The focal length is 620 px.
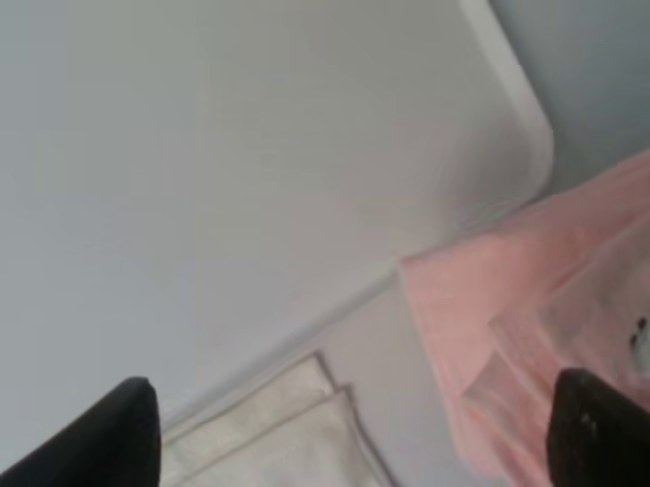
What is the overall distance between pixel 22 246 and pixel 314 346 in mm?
151

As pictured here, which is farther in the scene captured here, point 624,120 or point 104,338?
point 624,120

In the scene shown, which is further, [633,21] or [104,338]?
[633,21]

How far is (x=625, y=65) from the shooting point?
38.2 cm

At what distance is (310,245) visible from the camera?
330 millimetres

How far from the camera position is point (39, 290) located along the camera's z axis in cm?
29.4

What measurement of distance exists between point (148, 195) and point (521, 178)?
21.1 cm

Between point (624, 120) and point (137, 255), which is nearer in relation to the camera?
point (137, 255)

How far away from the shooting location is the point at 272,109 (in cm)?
32.6

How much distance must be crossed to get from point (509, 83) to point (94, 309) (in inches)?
10.17

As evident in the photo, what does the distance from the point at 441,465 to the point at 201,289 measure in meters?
0.163

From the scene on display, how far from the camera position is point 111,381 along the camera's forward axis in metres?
0.301

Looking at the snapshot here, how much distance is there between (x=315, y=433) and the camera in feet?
1.072

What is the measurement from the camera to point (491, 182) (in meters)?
0.359

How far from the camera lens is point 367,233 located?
33.8 cm

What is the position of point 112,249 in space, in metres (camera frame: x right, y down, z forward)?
(-0.103, 0.004, 0.303)

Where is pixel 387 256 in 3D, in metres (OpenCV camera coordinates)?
(0.035, 0.008, 0.341)

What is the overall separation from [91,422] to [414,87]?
0.294m

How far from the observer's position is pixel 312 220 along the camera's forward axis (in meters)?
0.330

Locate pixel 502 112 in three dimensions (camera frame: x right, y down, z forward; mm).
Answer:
(104, -75, 361)

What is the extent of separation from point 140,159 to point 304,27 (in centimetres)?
11.1
